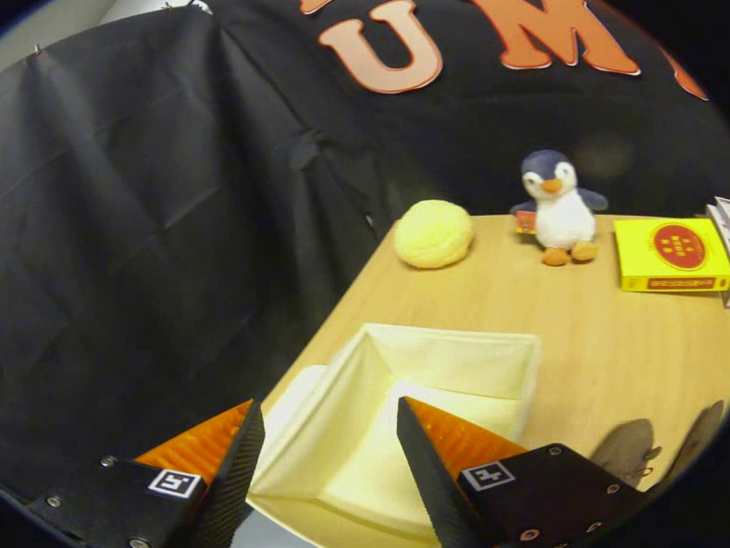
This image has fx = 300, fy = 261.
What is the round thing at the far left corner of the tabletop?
A fuzzy yellow ball

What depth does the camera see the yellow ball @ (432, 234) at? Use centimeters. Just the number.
56.6

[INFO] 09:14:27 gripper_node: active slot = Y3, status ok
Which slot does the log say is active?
The log gives the active slot as Y3.

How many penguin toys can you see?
Just one

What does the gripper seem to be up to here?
It seems to be hovering over an open bin on a table, perhaps to put something in or take something out.

